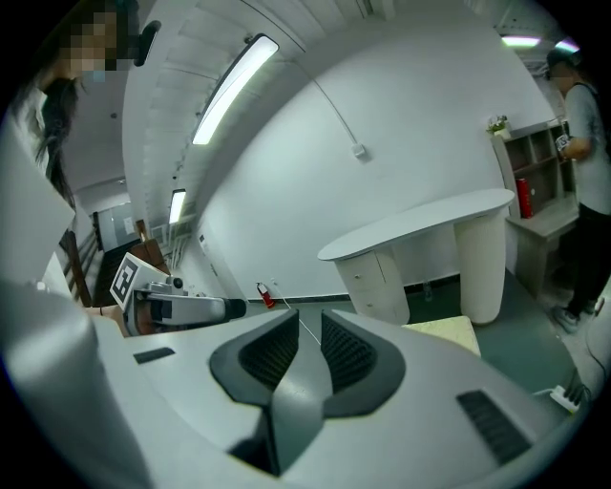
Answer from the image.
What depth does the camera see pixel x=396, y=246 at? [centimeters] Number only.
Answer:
99.6
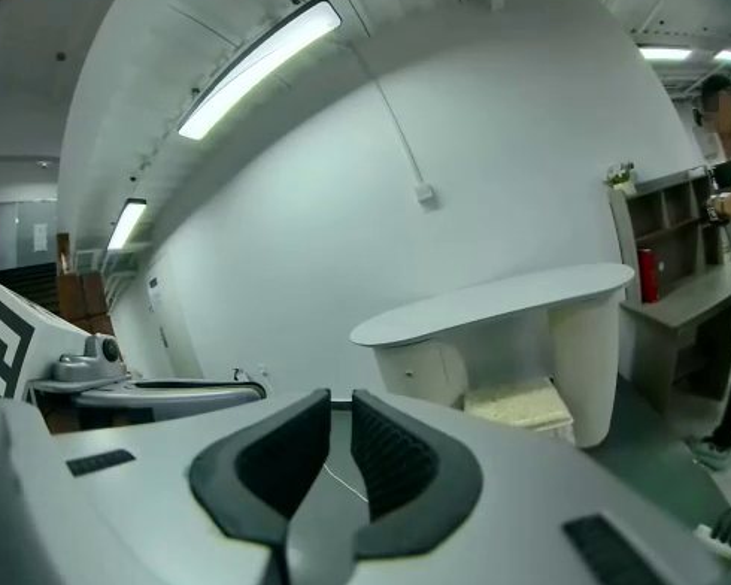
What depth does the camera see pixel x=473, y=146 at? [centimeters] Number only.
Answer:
100.7
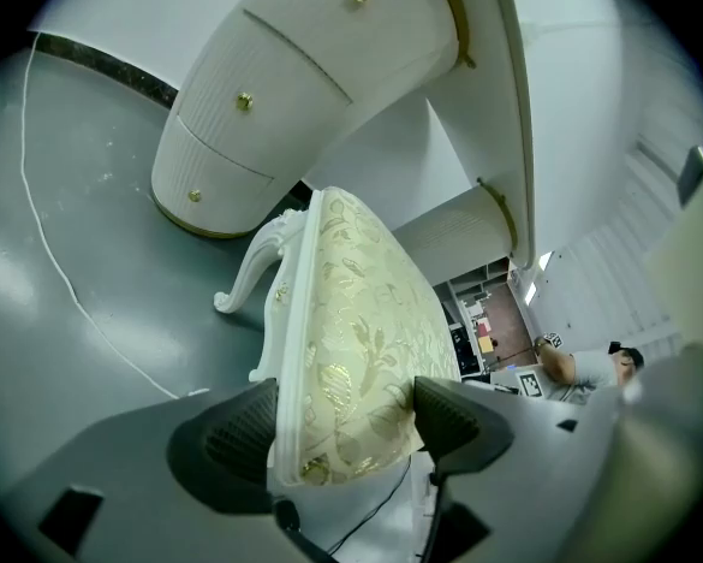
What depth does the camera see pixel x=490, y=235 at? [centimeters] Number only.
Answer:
53.0
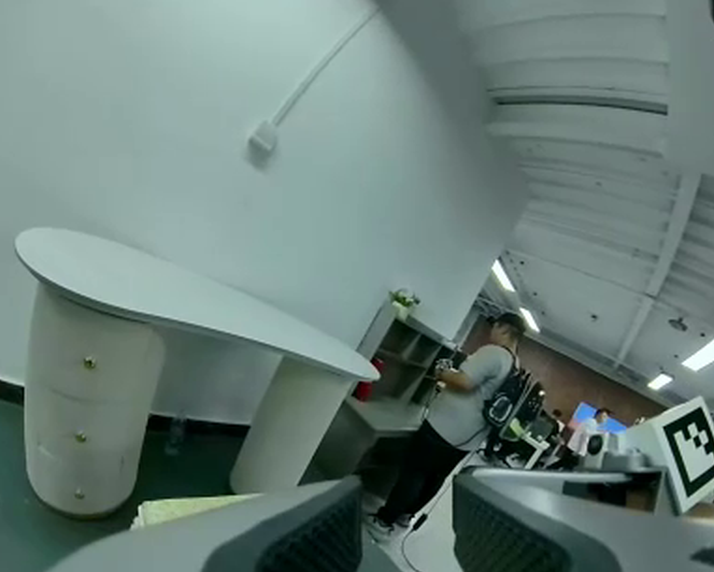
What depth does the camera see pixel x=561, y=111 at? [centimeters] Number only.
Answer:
116.8
